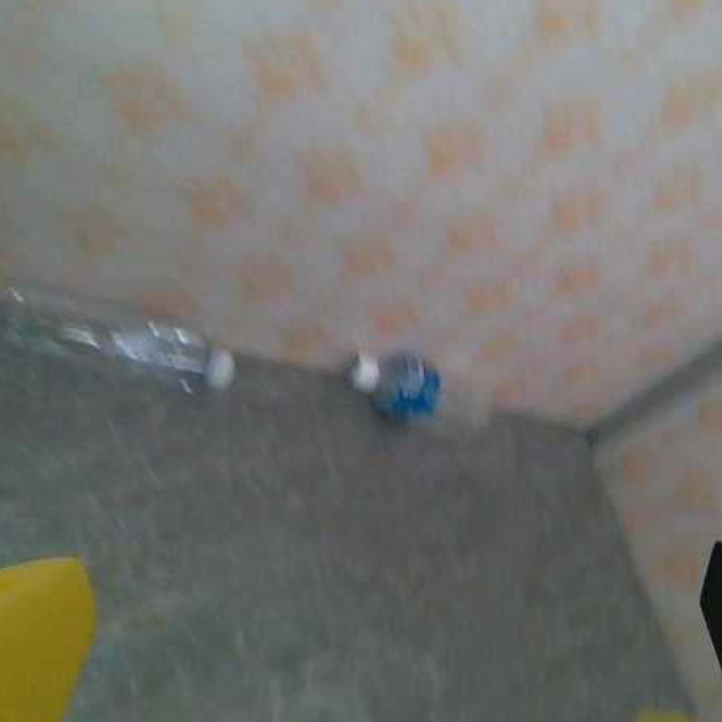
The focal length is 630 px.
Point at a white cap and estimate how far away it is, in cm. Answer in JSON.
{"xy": [221, 364], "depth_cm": 54.5}
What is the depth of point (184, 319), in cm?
58.1
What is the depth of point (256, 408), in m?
0.592
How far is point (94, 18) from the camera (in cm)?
36.5
